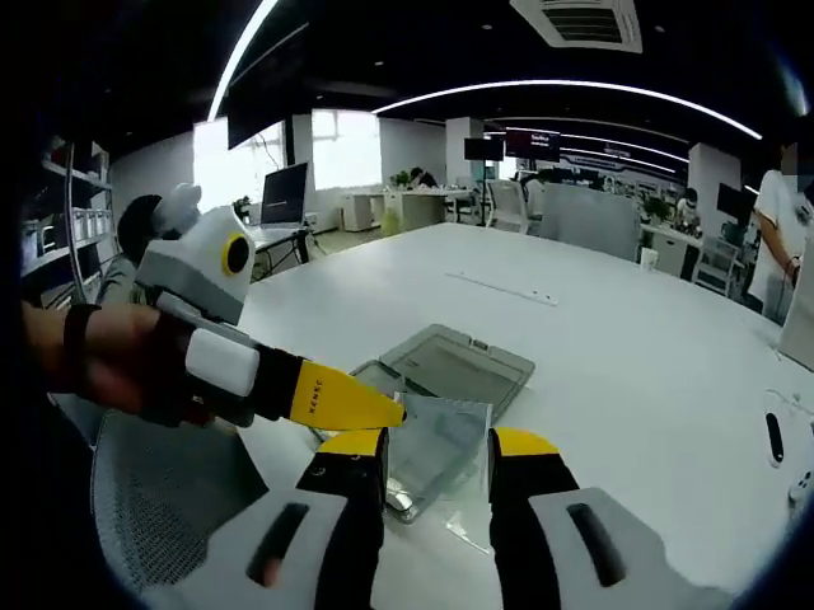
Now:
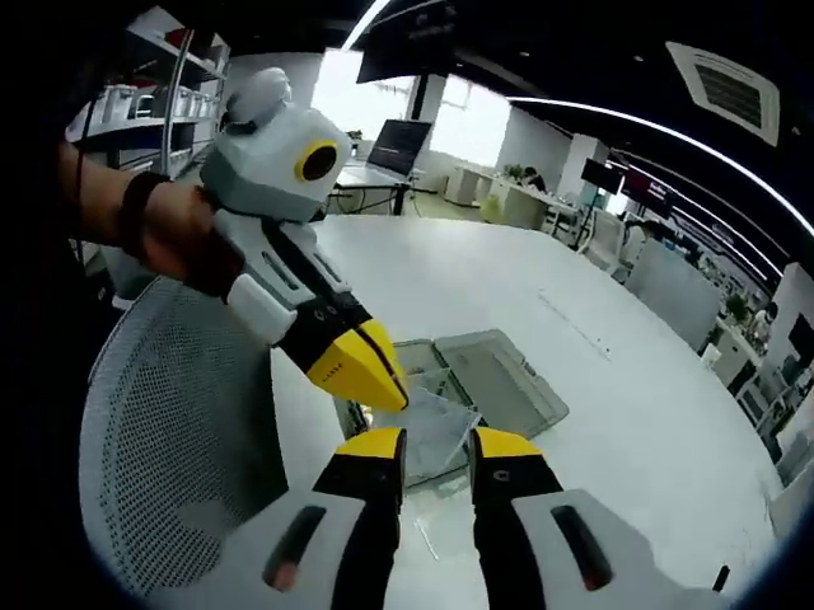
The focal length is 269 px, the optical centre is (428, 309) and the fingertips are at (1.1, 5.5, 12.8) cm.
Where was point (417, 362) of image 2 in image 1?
[374, 384]
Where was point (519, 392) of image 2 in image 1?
[478, 369]
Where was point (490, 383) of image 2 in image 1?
[447, 373]
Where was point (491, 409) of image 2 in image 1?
[457, 395]
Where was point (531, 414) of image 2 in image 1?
[499, 384]
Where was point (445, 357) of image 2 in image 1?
[396, 368]
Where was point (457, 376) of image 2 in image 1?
[413, 380]
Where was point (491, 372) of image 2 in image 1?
[444, 363]
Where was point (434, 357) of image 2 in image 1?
[385, 373]
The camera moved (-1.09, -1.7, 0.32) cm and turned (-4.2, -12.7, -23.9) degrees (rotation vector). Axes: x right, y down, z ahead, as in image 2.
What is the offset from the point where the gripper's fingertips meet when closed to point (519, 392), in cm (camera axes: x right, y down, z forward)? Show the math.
In image 1: (478, 369)
Lens distortion: too large to triangulate
Depth by eye: about 31.1 cm
Right of the camera: about 11.3 cm
Down from the camera: about 10.2 cm
Offset = (right, down, depth) - fingertips = (11.3, 10.2, 31.1) - (1.1, 5.5, 12.8) = (10.2, 4.7, 18.3) cm
Would the fingertips close on that exact spot? no
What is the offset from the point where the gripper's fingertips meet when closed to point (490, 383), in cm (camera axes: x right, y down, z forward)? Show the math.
In image 1: (447, 373)
Lens distortion: too large to triangulate
Depth by eye: about 31.3 cm
Right of the camera: about 7.5 cm
Down from the camera: about 8.9 cm
Offset = (right, down, depth) - fingertips = (7.5, 8.9, 31.3) - (1.1, 5.5, 12.8) = (6.4, 3.4, 18.5) cm
Would the fingertips close on that exact spot? no
